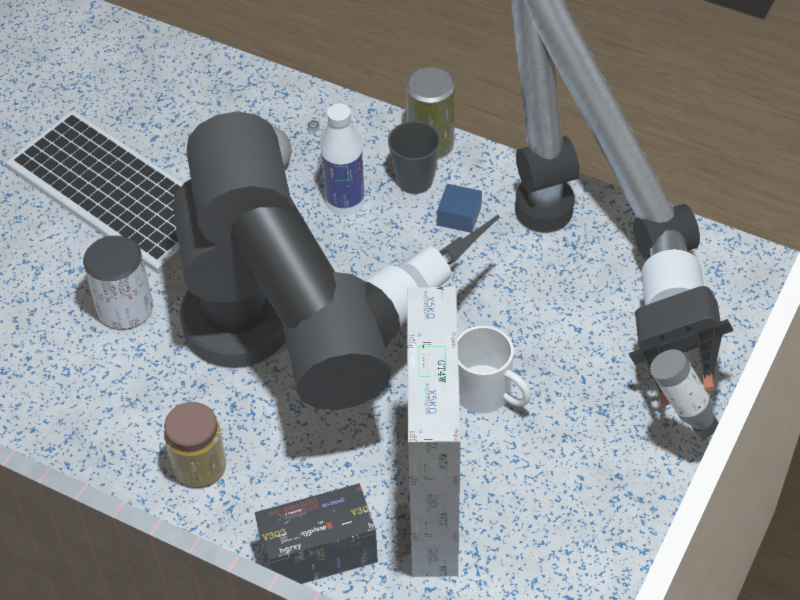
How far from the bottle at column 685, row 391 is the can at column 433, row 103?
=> 0.57m
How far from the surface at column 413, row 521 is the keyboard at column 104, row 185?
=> 0.74m
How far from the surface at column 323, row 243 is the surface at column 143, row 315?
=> 0.26m
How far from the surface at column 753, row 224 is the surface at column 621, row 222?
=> 0.91m
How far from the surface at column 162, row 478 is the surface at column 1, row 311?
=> 0.35m
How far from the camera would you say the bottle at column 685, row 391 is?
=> 1.87m
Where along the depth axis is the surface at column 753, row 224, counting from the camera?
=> 3.06m
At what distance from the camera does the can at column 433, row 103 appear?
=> 2.20m
